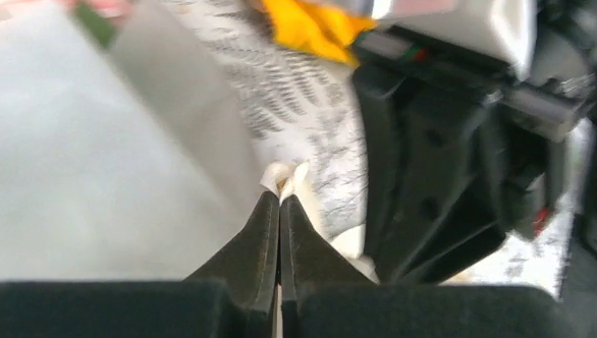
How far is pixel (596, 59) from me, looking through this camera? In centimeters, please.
Maybe 16.3 centimeters.

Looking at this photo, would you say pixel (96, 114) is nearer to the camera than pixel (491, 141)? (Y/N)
N.

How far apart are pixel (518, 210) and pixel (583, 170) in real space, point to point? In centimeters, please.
They're about 39.7 centimeters apart.

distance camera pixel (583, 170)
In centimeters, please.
I'd say 49.5 centimeters.

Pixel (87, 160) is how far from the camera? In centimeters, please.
That's 16.2 centimeters.

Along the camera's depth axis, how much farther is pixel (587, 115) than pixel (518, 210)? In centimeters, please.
It's 36.3 centimeters deeper.

